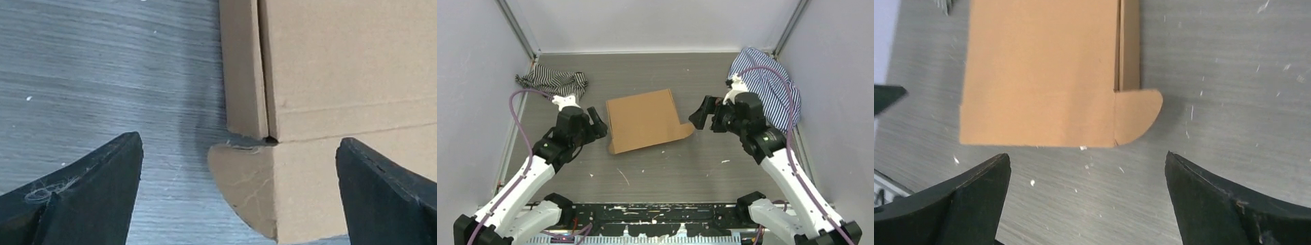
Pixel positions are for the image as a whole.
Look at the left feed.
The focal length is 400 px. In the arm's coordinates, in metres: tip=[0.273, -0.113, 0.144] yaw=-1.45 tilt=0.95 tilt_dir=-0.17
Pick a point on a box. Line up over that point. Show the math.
Box: pixel (395, 31)
Spot straight below the gripper: (163, 120)
Offset right in the image ≈ 0.130 m
Offset up in the image ≈ 0.059 m
Image right, in the arm's axes = (cos(yaw), sin(yaw)) = (cos(-1.45), sin(-1.45)) = (0.121, -0.993)
Image up, in the arm's axes = (-sin(yaw), cos(yaw)) = (0.993, 0.121)
Move = offset right × image right + offset up × image up = 0.130 × (0.121, -0.993) + 0.059 × (0.993, 0.121) = (0.074, -0.122) m
New position = tip + move = (0.273, -0.113) + (0.074, -0.122) = (0.347, -0.235) m
Length of the move = √(0.074² + (-0.122)²) = 0.143 m
Lined up already (within 0.02 m)? 0.143 ≥ 0.02, so no
